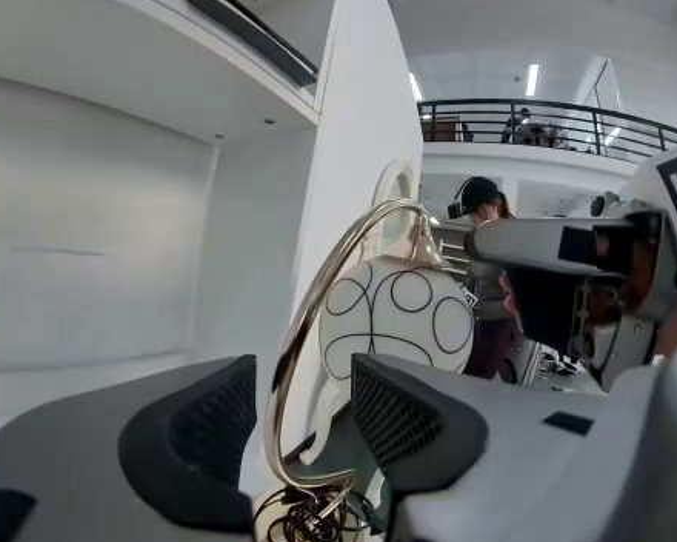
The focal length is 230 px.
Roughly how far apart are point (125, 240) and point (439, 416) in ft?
1.41

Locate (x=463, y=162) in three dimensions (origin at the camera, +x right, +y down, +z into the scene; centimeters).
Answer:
(204.6, -166.2, 330.4)

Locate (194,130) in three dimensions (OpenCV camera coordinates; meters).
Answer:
(-0.230, -0.228, 0.290)

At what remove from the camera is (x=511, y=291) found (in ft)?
0.43

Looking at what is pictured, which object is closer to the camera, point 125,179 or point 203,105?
point 203,105

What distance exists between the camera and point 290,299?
281mm

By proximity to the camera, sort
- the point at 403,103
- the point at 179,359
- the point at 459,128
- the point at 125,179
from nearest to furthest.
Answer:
1. the point at 125,179
2. the point at 179,359
3. the point at 403,103
4. the point at 459,128

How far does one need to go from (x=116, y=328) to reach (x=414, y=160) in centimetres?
186.9

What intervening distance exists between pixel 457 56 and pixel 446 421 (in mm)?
5536

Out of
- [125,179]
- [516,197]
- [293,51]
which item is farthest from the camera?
[516,197]

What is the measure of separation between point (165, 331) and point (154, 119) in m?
0.38

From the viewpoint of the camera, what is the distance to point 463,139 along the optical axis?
363.5 centimetres

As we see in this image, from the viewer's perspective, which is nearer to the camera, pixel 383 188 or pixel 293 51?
pixel 293 51

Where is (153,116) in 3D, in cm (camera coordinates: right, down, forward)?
(-27.4, -23.0, 23.4)

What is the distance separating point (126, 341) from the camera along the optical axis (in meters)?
0.30

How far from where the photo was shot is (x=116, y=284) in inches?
10.86

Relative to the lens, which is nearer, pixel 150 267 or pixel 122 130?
pixel 122 130

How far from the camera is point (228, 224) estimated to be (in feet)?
1.12

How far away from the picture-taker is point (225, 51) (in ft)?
0.42

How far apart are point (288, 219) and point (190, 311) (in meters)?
0.30

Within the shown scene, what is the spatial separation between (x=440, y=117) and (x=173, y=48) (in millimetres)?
4657

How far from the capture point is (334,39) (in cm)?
23.3

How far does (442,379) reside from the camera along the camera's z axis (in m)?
0.07
